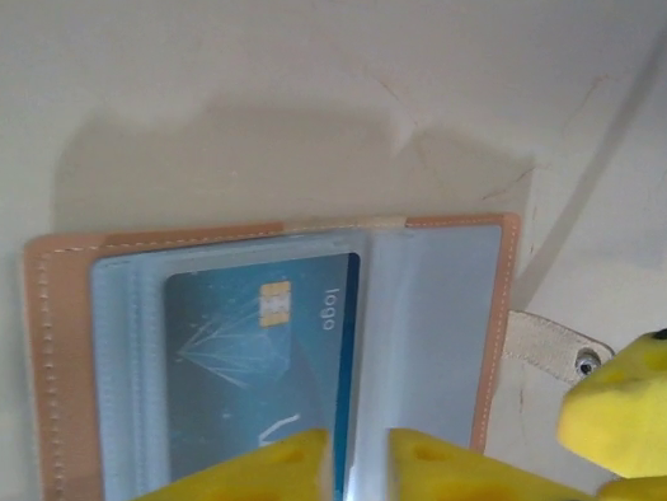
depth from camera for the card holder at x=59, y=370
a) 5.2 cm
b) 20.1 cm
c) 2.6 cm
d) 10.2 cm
d
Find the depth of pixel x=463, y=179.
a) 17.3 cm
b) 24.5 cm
a
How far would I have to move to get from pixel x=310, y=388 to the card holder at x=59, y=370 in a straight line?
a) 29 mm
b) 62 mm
b
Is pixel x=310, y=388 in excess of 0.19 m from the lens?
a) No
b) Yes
a
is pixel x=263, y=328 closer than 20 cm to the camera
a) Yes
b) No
a
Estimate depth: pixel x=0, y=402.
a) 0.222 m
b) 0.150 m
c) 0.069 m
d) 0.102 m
d
